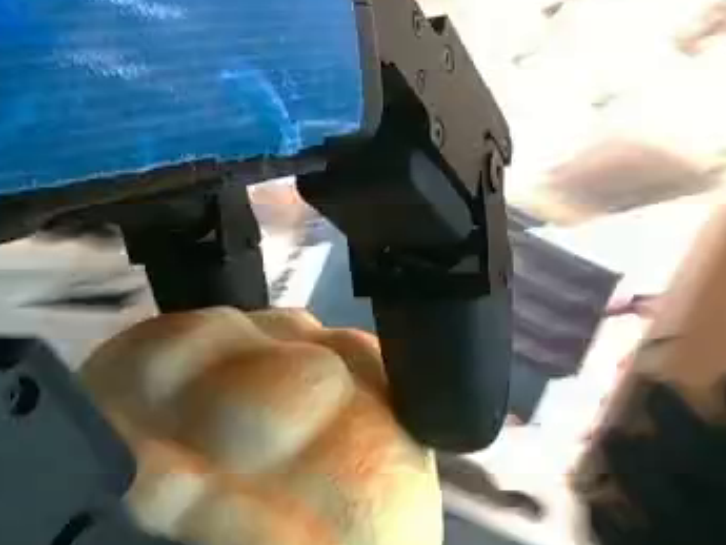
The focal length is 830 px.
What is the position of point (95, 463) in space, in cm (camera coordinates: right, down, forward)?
(-2.6, 1.9, 8.1)

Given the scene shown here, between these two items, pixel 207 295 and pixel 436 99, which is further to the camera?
pixel 207 295

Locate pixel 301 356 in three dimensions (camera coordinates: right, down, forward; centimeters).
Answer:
(-1.0, 1.3, 13.0)

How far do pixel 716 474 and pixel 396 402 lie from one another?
0.213m

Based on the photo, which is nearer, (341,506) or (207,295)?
(341,506)

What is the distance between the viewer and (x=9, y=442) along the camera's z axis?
0.072 m

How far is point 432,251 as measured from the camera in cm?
11.6

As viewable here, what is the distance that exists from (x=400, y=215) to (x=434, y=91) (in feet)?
0.054

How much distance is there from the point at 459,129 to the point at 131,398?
0.061 metres

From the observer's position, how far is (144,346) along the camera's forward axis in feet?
0.424

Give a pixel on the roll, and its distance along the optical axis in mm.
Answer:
(257, 493), 110 mm

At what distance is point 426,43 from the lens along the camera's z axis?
0.103 m

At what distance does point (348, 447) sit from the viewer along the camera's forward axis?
122 mm

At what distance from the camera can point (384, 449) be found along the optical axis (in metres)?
0.125

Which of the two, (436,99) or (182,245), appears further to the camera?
(182,245)

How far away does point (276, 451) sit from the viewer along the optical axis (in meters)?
0.116

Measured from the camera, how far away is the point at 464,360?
124 mm
